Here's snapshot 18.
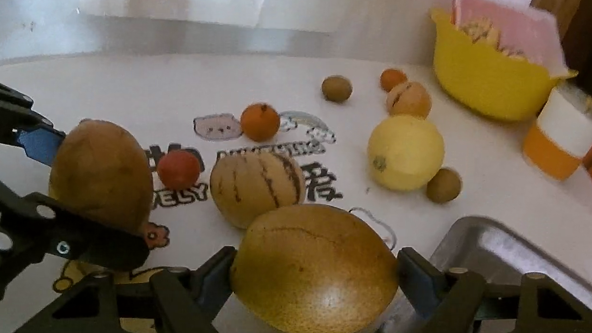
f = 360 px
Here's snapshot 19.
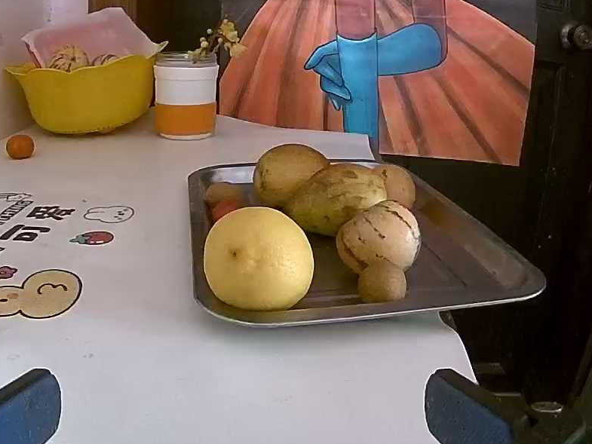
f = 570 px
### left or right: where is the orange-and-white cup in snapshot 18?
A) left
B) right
B)

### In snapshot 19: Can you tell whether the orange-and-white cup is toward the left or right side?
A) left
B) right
A)

